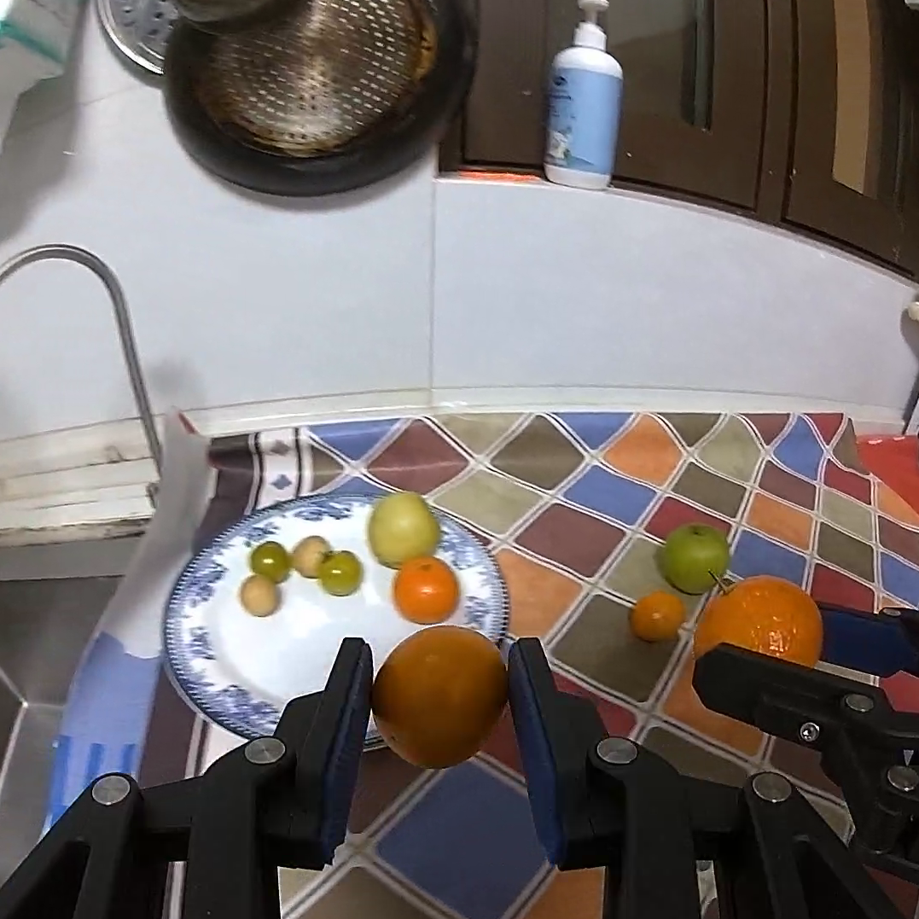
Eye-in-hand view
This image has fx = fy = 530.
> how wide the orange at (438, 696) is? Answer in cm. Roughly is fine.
3 cm
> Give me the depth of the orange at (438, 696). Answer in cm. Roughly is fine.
11 cm
